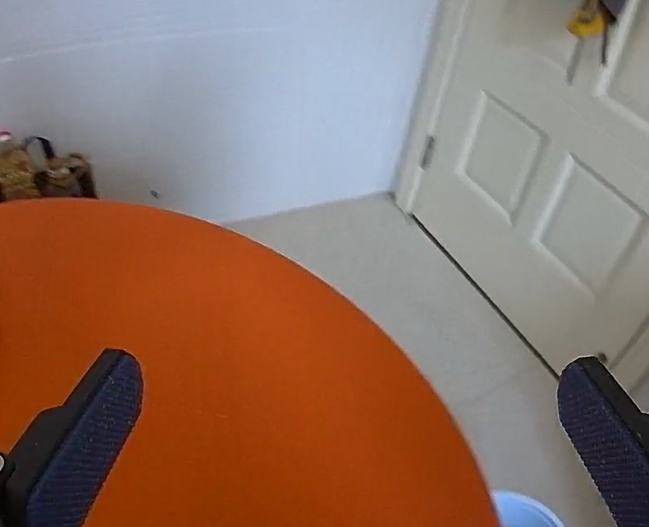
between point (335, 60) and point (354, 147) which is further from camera point (354, 147)
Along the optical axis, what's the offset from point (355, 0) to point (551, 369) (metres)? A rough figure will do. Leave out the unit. 0.15
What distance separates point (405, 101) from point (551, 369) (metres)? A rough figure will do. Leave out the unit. 0.77
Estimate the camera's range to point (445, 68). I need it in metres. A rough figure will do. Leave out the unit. 1.18
